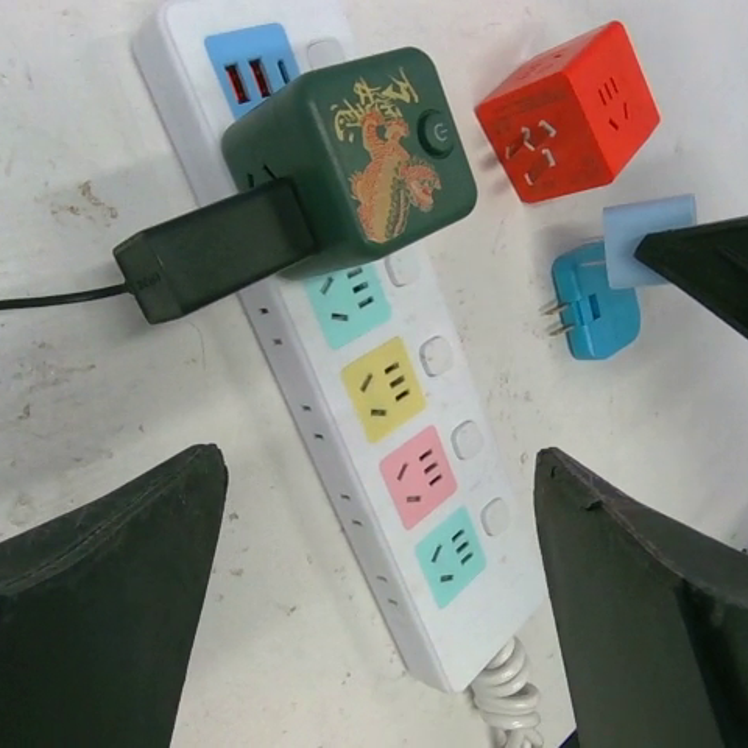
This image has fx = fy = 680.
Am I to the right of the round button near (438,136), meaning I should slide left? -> nope
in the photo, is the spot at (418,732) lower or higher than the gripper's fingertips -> The spot at (418,732) is lower in the photo.
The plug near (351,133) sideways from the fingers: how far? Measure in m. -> Approximately 0.010 m left.
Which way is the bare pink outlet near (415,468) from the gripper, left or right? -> Easy: right.
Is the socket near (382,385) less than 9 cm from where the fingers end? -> nope
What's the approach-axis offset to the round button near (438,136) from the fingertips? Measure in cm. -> Roughly 11.3 cm ahead of the tips.
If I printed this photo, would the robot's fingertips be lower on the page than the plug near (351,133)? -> Yep.
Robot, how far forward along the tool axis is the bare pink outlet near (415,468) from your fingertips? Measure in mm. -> Approximately 72 mm.
